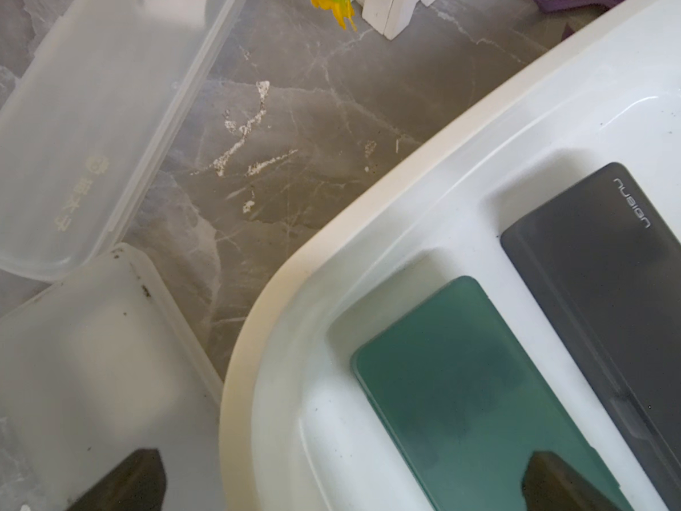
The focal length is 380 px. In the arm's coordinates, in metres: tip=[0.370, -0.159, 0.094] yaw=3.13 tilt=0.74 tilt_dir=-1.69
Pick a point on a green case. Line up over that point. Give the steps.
Green case: pixel (465, 402)
Spot straight below the gripper: (319, 423)
Gap right in the picture: about 0.063 m
Gap up in the picture: about 0.009 m
Picture right, in the arm's axes = (cos(yaw), sin(yaw)) = (cos(3.13), sin(3.13)) = (-1.000, 0.012)
Picture up, in the arm's axes = (-sin(yaw), cos(yaw)) = (-0.012, -1.000)
Move = gap right * picture right + gap up * picture up = 0.063 * (-1.000, 0.012) + 0.009 * (-0.012, -1.000) = (-0.063, -0.008) m
New position = tip + move = (0.370, -0.159) + (-0.063, -0.008) = (0.307, -0.167) m
Distance to move = sqrt((-0.063)^2 + (-0.008)^2) = 0.064 m
Lined up already (within 0.02 m)? 0.064 >= 0.02, so no
